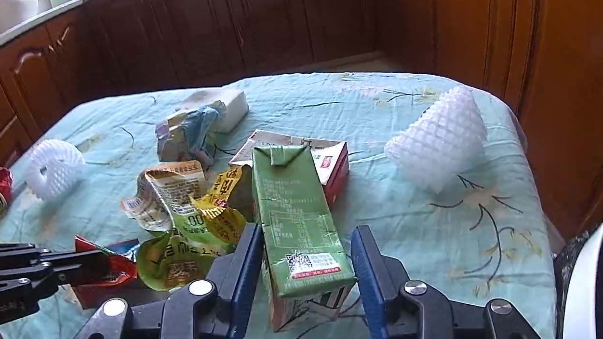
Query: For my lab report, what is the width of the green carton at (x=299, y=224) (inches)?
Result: 1.2
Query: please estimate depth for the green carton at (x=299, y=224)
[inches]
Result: 4.8
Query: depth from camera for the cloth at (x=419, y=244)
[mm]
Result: 180
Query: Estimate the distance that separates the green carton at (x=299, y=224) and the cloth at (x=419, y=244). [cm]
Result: 10.1
